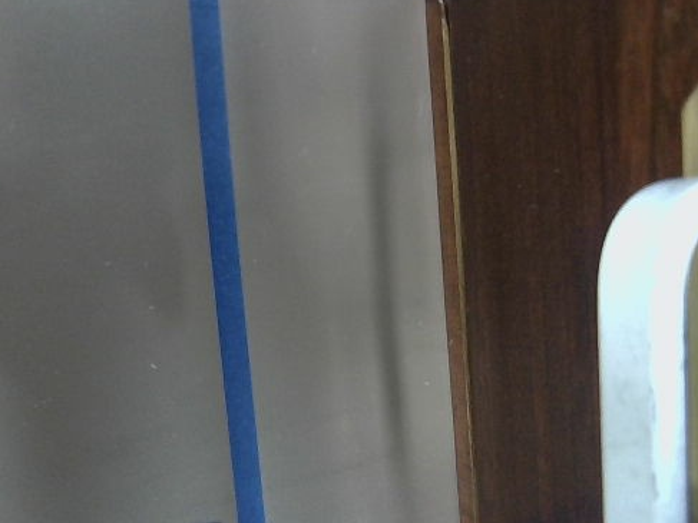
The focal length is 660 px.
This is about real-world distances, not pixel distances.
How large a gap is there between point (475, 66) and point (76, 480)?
19.5cm

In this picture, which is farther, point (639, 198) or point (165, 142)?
point (165, 142)

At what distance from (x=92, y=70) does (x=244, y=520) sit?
0.163m

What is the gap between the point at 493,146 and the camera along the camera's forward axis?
0.232m

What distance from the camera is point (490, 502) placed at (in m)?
0.251

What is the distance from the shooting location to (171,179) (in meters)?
0.228

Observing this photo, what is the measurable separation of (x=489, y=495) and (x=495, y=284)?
0.084m

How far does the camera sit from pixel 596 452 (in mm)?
199

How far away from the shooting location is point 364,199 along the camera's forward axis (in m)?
0.257

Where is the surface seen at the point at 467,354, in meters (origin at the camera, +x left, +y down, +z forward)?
(-0.047, 0.037, 0.258)

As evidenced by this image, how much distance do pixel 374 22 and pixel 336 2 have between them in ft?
0.054

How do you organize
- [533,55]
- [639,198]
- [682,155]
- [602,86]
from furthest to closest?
[533,55]
[602,86]
[682,155]
[639,198]

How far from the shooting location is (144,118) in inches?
8.83

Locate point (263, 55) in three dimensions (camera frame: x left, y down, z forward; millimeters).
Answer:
(30, -73, 240)

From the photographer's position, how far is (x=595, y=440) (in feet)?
0.652

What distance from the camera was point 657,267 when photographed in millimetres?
120

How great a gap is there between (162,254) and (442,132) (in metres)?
0.115

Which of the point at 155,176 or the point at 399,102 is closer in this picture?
the point at 155,176

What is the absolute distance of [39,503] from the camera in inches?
8.37

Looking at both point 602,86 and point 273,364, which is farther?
point 273,364

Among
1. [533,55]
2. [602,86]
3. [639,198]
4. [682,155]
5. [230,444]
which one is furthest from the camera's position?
[230,444]

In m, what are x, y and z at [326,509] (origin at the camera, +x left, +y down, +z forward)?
(0.009, 0.096, 0.252)

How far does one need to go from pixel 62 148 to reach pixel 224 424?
4.20 inches
